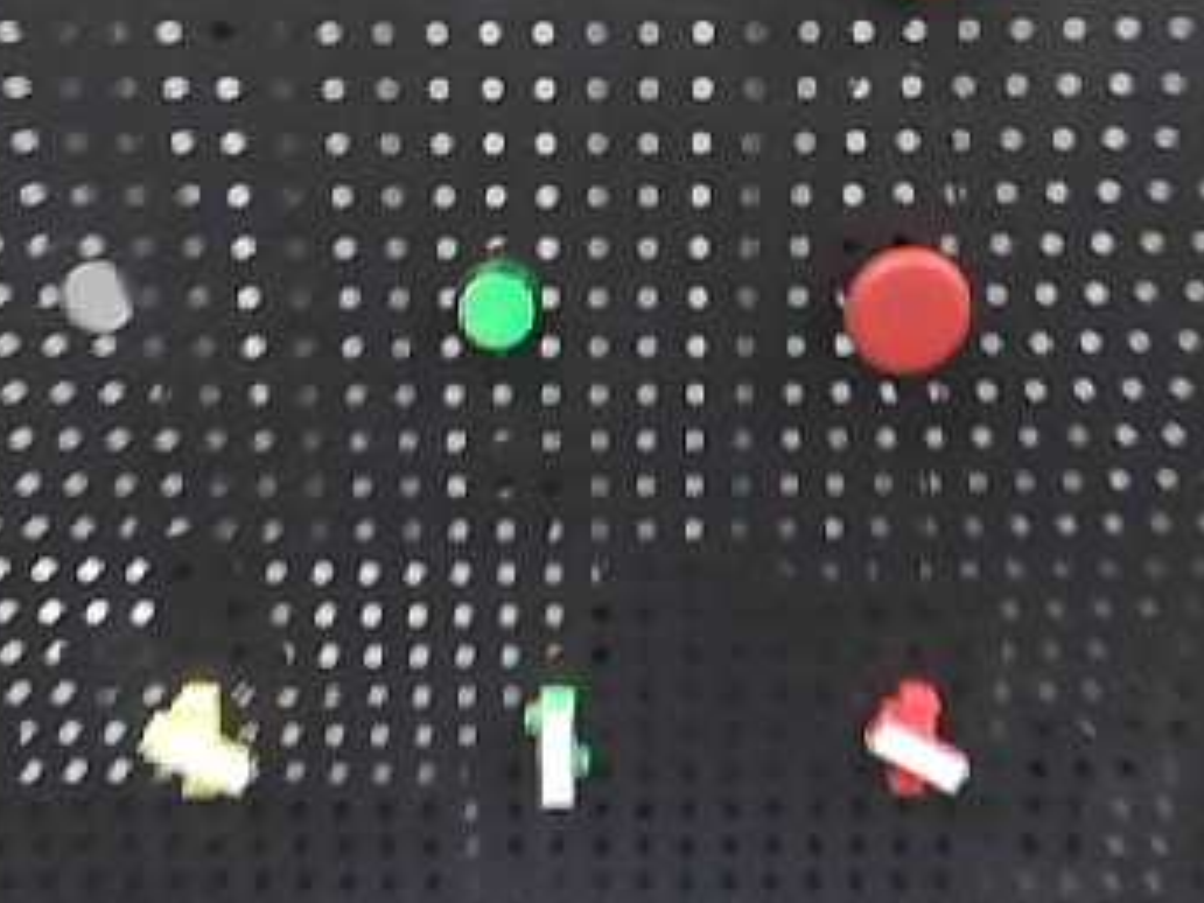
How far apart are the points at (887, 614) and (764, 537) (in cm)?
5.2
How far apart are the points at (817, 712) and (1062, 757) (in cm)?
9.2
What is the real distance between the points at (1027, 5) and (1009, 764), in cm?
25.8
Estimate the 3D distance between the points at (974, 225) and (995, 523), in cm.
10.1
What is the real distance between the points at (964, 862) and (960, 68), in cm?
28.3
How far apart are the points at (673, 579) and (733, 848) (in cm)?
11.1
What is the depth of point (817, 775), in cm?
64.0
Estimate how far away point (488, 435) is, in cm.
58.4
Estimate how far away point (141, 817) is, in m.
0.651
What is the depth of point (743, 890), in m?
0.664
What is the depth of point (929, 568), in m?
0.604
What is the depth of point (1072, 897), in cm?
66.3
